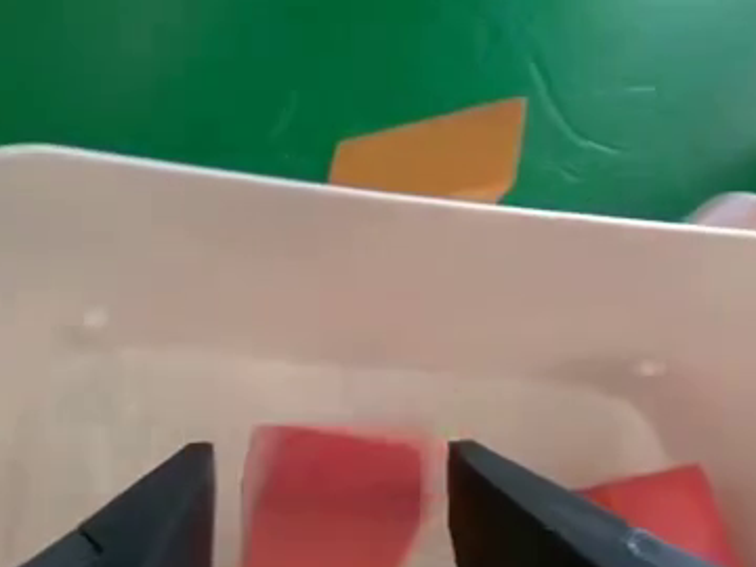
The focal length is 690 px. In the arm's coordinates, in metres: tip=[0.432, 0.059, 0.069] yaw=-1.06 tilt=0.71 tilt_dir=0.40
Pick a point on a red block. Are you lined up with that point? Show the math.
Red block: at (660, 502)
Spot straight below the gripper: (296, 527)
Gap right in the image ≈ 0.080 m
Gap up in the image ≈ 0.003 m
Image right, in the arm's axes = (cos(yaw), sin(yaw)) = (cos(-1.06), sin(-1.06)) = (0.489, -0.872)
Image up, in the arm's axes = (-sin(yaw), cos(yaw)) = (0.872, 0.489)
Move = gap right × image right + gap up × image up = 0.080 × (0.489, -0.872) + 0.003 × (0.872, 0.489) = (0.042, -0.068) m
Target = tip + move = (0.432, 0.059) + (0.042, -0.068) = (0.474, -0.009) m
Length of the move = √(0.042² + (-0.068)²) = 0.080 m
Lined up (within 0.02 m)? 0.080 ≥ 0.02, so no
